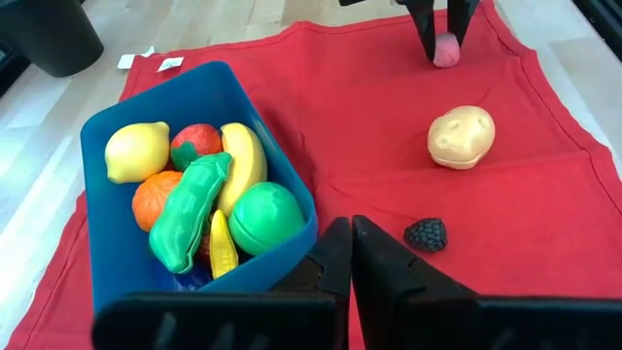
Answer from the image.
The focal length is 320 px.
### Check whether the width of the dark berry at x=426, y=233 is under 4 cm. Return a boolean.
true

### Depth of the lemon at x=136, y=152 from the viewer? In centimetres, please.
23.9 cm

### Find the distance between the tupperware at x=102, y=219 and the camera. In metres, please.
0.205 m

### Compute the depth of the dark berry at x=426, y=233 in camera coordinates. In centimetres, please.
20.7 cm

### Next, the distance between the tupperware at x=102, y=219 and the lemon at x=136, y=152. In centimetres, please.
5.8 cm

